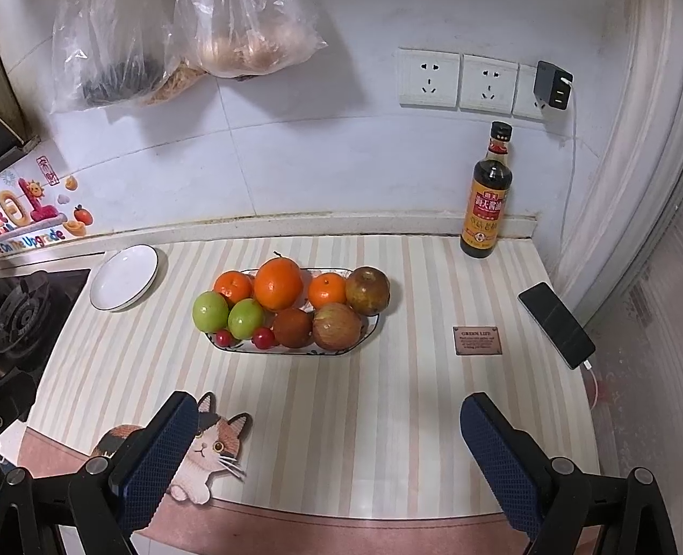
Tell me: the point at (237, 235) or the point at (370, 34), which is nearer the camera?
point at (370, 34)
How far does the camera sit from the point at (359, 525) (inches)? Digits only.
12.1
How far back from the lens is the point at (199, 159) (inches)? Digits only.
20.5
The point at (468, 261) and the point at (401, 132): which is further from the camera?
point at (468, 261)
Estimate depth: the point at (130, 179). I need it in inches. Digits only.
21.4
